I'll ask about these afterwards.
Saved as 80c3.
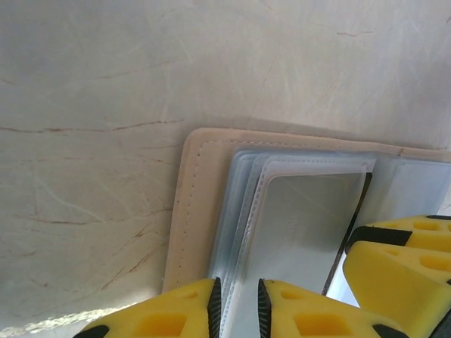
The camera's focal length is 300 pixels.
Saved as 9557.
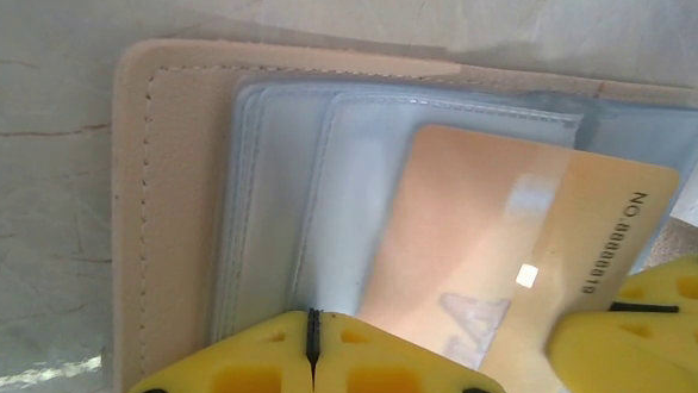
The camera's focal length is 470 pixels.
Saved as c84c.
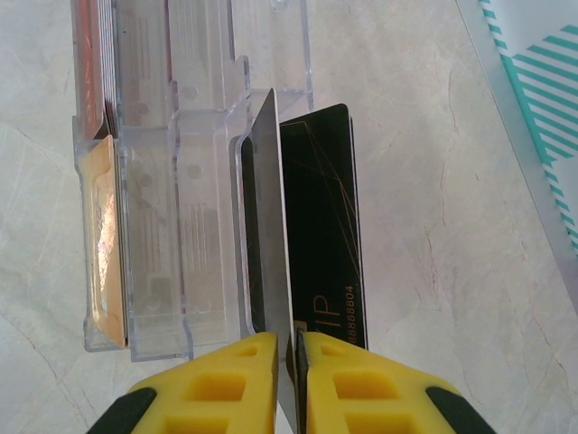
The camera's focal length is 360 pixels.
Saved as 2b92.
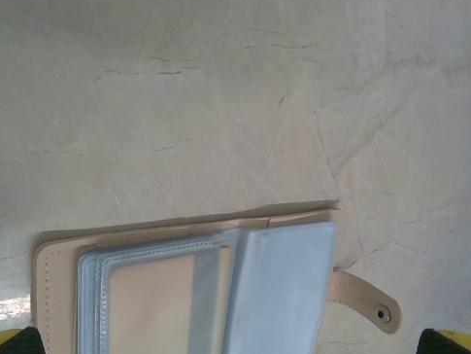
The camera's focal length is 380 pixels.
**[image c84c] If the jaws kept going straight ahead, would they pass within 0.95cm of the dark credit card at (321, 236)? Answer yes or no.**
no

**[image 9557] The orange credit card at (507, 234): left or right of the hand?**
right

